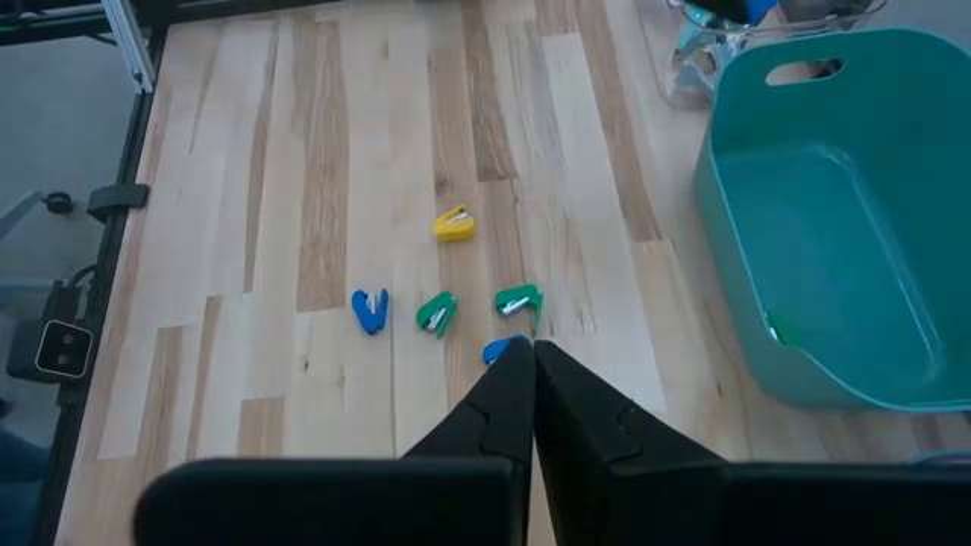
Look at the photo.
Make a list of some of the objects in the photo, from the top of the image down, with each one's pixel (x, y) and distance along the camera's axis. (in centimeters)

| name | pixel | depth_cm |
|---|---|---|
| clear plastic container | [689, 47] | 50.5 |
| teal plastic bin | [833, 173] | 45.7 |
| yellow mini stapler | [457, 223] | 45.3 |
| blue mini stapler | [369, 310] | 42.7 |

